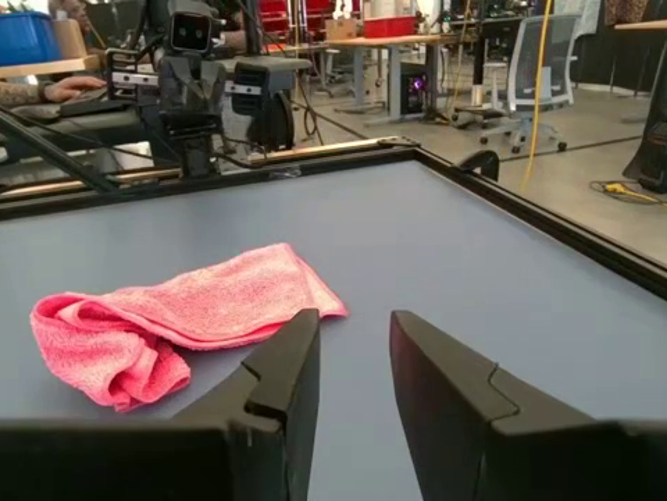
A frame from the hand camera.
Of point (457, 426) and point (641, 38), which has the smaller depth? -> Point (457, 426).
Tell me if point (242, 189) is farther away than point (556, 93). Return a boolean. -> False
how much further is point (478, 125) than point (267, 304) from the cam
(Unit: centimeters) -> Approx. 399.2 cm.
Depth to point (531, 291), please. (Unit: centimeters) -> Approx. 40.8 cm.
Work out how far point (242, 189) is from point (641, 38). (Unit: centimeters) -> Approx. 534.3 cm.
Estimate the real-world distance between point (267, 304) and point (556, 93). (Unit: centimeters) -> Approx. 419.1 cm.
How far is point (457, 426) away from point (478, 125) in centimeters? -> Approx. 468.3 cm.
